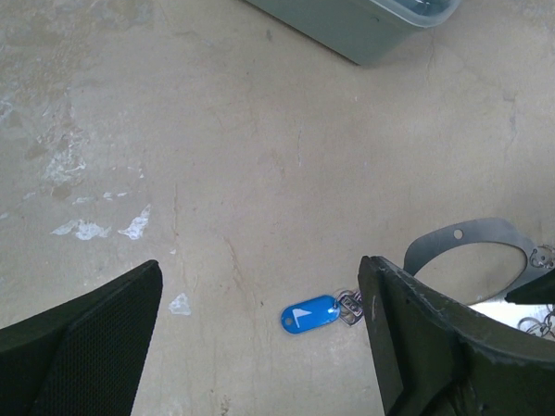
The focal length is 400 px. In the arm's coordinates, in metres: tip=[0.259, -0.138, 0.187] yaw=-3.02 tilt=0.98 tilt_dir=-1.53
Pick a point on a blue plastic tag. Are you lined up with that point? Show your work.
Blue plastic tag: at (312, 313)
Spot straight below the gripper: (248, 256)
Offset right in the image ≈ 0.051 m
Offset up in the image ≈ -0.046 m
Image right, in the arm's axes = (cos(yaw), sin(yaw)) = (cos(-3.02), sin(-3.02)) = (-0.993, -0.121)
Image up, in the arm's axes = (-sin(yaw), cos(yaw)) = (0.121, -0.993)
Move = offset right × image right + offset up × image up = 0.051 × (-0.993, -0.121) + (-0.046) × (0.121, -0.993) = (-0.056, 0.040) m
Goal = tip + move = (0.259, -0.138) + (-0.056, 0.040) = (0.203, -0.098) m
Length of the move = √((-0.056)² + 0.040²) = 0.069 m
Lined up (within 0.02 m)? 0.069 ≥ 0.02, so no
